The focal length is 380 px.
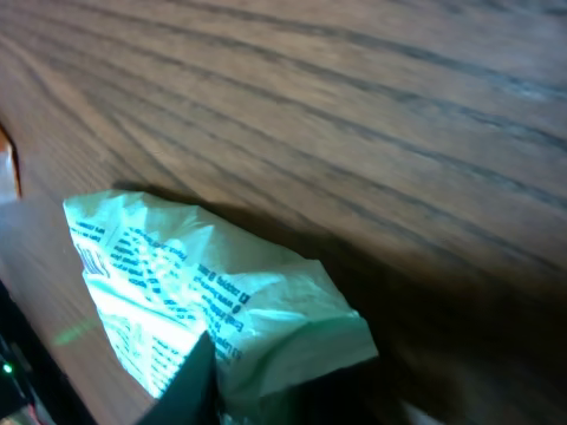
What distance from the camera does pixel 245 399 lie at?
2.73 inches

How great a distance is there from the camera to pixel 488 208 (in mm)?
59

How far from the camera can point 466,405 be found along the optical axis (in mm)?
74

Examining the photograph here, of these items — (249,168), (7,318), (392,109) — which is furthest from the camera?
(7,318)

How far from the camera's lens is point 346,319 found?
0.235 feet

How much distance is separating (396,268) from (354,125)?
0.092ft

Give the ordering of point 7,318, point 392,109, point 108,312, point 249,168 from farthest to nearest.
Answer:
point 7,318 → point 108,312 → point 249,168 → point 392,109

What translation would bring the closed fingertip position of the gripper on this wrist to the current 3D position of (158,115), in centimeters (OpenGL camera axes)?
(-3.3, 6.2, -1.3)

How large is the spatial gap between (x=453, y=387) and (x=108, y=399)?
0.292 meters

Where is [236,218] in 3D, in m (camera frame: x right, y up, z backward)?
(-0.012, -0.002, -0.101)

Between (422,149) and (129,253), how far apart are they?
8.3 cm

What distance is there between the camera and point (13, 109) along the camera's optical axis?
0.195 meters

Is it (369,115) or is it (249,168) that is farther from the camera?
(249,168)

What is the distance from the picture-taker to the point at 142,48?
102 mm

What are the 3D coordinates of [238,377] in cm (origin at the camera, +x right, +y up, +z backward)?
(-0.8, -3.0, -6.9)

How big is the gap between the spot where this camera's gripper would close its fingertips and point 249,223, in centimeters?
3.2

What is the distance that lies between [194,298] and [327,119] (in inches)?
1.95

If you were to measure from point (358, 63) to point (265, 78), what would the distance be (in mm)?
22

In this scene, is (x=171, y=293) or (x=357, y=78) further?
(x=171, y=293)

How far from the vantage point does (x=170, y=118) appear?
0.105 metres

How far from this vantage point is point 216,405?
66mm

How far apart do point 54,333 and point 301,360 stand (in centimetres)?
35.6

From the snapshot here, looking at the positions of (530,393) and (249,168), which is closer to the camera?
(530,393)

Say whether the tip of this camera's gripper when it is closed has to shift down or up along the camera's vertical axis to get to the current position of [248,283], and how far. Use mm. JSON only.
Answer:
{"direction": "up", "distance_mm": 20}

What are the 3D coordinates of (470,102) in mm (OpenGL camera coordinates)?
(27, 16, -55)

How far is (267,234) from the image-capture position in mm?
96

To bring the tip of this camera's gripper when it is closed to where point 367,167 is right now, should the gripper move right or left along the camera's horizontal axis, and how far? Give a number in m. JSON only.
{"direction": "right", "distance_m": 0.018}
